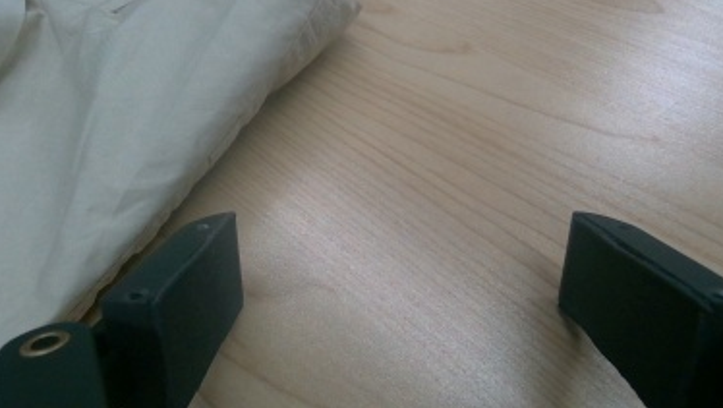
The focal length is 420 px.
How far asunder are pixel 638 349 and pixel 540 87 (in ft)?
0.30

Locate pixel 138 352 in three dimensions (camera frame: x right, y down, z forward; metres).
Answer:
(-0.031, 0.020, 0.057)

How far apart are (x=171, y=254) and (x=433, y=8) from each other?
13.3 cm

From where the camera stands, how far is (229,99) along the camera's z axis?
0.10 metres

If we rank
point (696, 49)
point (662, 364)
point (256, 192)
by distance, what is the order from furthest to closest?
point (696, 49) → point (256, 192) → point (662, 364)

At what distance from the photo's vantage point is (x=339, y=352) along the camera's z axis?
3.75 inches

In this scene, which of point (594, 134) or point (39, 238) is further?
point (594, 134)

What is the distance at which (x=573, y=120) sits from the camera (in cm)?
12.9

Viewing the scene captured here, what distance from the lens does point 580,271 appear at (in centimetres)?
8.3

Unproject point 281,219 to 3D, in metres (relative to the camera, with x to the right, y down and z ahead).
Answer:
(-0.021, 0.004, 0.113)

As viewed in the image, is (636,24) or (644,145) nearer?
(644,145)

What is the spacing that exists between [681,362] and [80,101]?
13.5 centimetres

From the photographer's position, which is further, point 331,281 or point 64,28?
point 64,28

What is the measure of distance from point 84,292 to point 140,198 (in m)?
0.02

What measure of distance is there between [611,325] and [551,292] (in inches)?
1.05

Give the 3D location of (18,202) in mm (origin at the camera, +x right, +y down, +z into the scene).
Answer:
(-90, -1, 110)

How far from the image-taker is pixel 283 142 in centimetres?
12.6

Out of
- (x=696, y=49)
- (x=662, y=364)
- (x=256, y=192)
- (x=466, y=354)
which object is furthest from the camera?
(x=696, y=49)

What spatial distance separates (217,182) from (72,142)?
35mm

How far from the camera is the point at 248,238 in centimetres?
11.0

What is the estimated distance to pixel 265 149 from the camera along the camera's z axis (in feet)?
0.41

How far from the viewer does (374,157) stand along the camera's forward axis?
123 mm

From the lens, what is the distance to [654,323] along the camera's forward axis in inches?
2.60
